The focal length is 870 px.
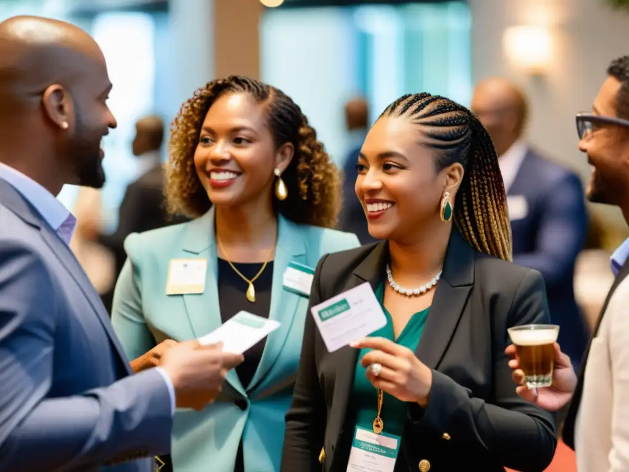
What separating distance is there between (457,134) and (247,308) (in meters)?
0.95

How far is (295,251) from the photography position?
3.04m

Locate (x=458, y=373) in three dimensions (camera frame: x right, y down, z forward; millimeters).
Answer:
(356, 339, 2152)

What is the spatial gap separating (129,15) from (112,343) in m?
8.98

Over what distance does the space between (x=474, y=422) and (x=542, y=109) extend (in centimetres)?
757

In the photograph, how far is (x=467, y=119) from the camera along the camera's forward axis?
8.05 feet

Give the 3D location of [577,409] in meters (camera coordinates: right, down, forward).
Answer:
(0.56, 0.37, 1.84)

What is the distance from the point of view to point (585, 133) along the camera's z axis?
85.3 inches

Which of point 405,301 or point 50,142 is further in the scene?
point 405,301

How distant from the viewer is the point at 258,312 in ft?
9.46

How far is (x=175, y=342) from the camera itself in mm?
2682

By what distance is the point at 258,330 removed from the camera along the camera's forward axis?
6.78 feet

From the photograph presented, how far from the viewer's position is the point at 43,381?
1.59 m

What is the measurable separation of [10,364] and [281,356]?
1321mm

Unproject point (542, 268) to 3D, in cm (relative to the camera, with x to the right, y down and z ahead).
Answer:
(111, 16, 424)

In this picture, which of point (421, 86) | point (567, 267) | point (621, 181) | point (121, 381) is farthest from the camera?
point (421, 86)

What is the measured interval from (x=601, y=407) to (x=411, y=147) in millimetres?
886

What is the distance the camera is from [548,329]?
6.32 feet

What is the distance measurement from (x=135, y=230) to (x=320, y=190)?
2.26 m

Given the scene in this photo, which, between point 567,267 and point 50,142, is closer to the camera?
point 50,142

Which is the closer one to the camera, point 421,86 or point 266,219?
point 266,219

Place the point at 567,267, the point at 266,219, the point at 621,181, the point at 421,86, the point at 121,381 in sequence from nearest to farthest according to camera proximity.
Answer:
the point at 121,381, the point at 621,181, the point at 266,219, the point at 567,267, the point at 421,86

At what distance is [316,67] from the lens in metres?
10.2
